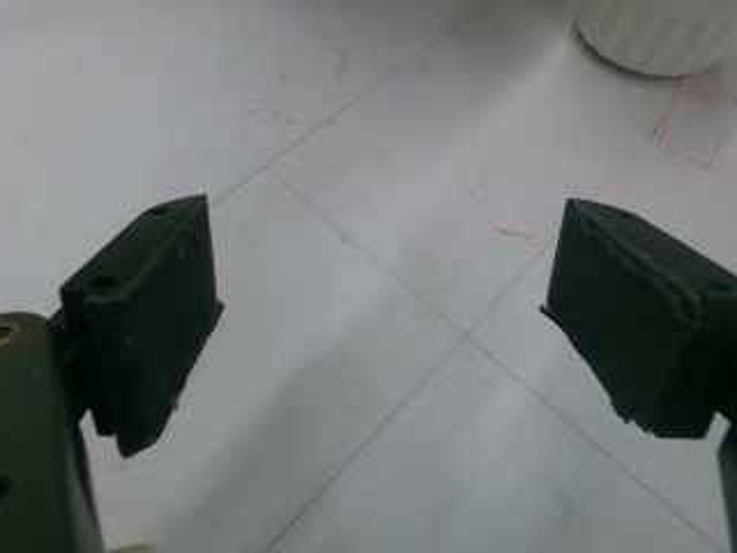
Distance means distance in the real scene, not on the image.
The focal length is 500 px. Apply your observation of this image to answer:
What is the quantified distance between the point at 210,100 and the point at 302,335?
0.107 meters

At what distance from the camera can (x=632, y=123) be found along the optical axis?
0.197 meters

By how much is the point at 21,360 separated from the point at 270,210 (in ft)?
0.364

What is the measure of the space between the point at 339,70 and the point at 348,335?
116 millimetres

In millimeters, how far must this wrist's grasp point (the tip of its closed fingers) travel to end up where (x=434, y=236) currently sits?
65

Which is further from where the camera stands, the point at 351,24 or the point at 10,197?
the point at 351,24

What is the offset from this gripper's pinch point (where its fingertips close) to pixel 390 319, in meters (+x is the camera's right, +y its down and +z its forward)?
(0.006, 0.018, 0.046)

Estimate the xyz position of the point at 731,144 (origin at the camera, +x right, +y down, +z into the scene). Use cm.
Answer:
(13.7, -5.0, 19.3)

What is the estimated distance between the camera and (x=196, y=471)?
13.0 cm

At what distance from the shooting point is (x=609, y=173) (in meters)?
0.185

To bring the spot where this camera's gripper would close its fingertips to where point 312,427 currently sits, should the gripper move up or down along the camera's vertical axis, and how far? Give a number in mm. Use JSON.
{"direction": "down", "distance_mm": 46}

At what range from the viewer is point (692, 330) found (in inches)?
2.93

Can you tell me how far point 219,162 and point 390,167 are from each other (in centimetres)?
6.2

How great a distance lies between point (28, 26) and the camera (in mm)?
211

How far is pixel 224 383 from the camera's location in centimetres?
14.2

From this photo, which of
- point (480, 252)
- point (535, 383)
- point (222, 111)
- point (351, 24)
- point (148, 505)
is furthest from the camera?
point (351, 24)

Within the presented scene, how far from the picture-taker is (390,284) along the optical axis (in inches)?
6.28

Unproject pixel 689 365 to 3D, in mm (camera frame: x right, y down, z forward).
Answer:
(48, 13, 77)

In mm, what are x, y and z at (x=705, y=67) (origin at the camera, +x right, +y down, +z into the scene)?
(134, -83, 202)

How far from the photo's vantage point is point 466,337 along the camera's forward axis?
15.2 centimetres

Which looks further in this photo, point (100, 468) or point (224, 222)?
point (224, 222)

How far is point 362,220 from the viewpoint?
0.560ft

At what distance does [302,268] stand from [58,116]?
0.387 feet

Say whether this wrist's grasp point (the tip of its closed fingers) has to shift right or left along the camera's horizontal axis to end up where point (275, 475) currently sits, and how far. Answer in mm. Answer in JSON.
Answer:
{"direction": "left", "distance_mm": 25}

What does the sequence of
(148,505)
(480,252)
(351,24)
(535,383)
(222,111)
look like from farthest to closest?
(351,24)
(222,111)
(480,252)
(535,383)
(148,505)

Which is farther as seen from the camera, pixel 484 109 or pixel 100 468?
pixel 484 109

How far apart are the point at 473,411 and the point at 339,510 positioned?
45 millimetres
